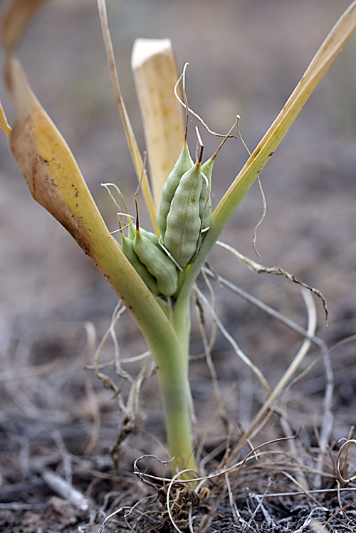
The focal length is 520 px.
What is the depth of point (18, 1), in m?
0.087
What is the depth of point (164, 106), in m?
0.143
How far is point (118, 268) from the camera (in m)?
0.114
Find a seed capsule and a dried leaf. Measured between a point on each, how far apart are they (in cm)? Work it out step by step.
Seed capsule: at (185, 215), depth ≈ 11.3 cm
Dried leaf: at (50, 164), depth ≈ 10.5 cm
Gap in the image plane ≈ 2.9 cm
Depth gap = 11.3 - 10.5 = 0.8 cm
Total distance = sqrt(gap in the image plane^2 + depth gap^2) = sqrt(2.9^2 + 0.8^2) = 3.0 cm
